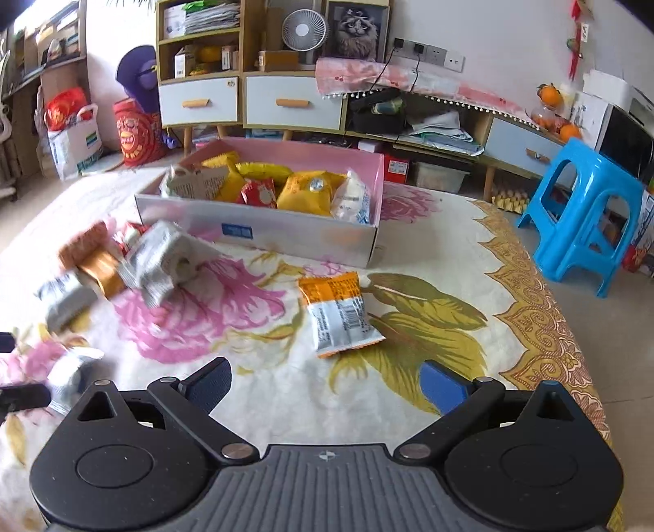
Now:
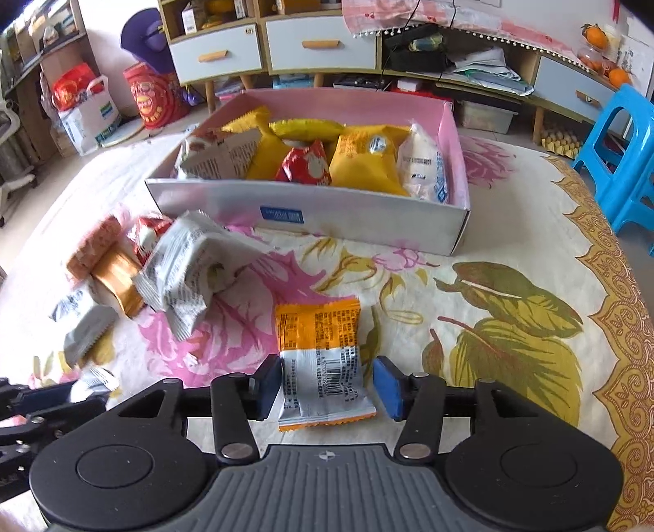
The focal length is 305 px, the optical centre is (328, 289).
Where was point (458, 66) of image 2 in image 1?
[415, 129]
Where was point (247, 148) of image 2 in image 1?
[217, 180]
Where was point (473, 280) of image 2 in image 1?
[384, 285]
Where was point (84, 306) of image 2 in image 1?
[70, 286]
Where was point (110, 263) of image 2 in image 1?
[95, 258]
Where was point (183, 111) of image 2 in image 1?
[161, 153]
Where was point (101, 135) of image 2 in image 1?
[83, 163]
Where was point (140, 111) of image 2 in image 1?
[122, 147]
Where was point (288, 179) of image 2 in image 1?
[244, 202]
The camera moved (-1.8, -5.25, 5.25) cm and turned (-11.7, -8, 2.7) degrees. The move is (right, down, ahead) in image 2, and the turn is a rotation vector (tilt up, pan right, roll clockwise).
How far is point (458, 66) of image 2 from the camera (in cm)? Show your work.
In image 1: (415, 129)
Lens distortion: too large to triangulate
Depth by eye ≈ 73.6 cm
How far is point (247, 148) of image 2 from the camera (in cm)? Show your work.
In image 1: (217, 180)
Lens distortion: too large to triangulate
Depth by eye ≈ 22.1 cm
